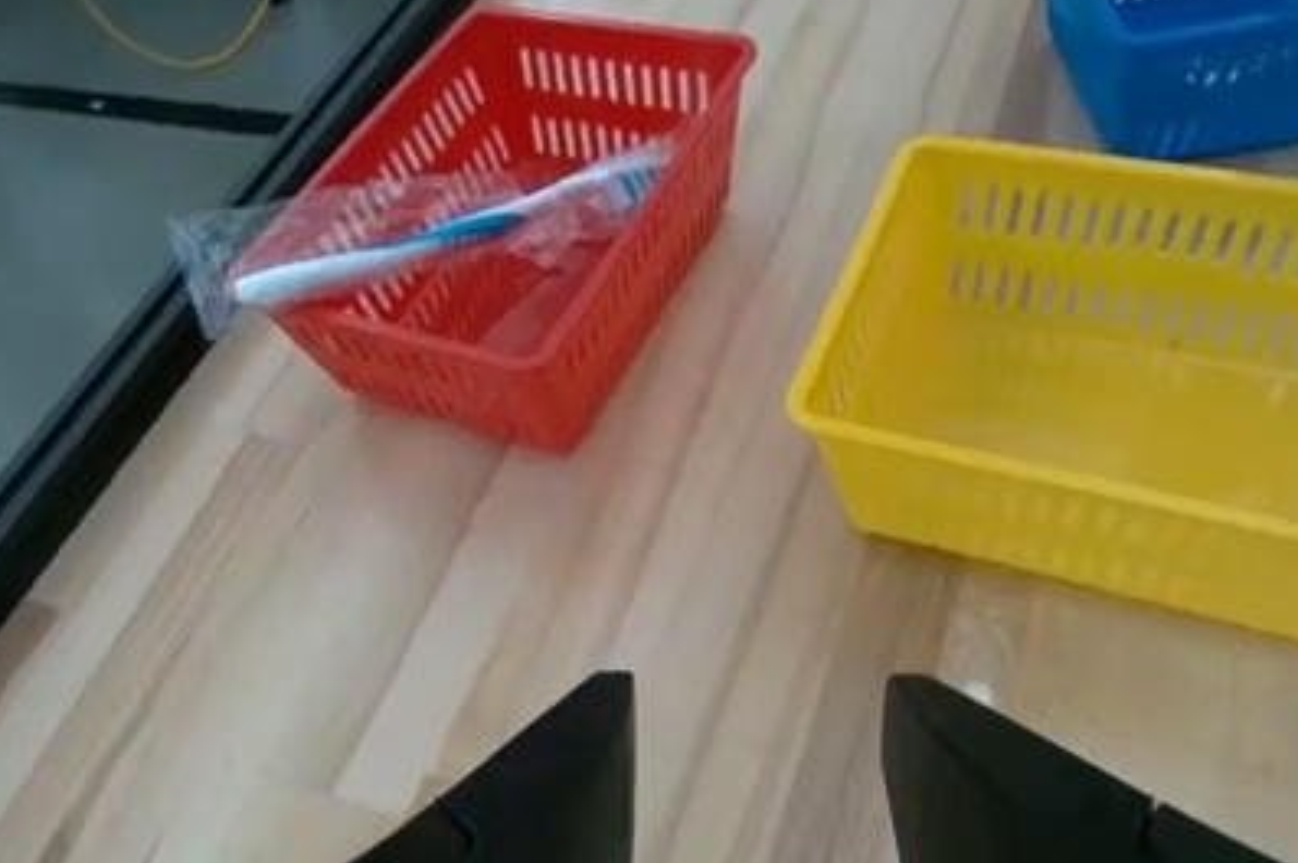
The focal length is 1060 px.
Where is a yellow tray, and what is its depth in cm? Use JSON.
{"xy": [1159, 390], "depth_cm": 30.5}
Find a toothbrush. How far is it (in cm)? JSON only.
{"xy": [286, 279], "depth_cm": 29.4}
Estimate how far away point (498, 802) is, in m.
0.076
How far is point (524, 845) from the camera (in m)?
0.070
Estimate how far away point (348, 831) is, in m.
0.268
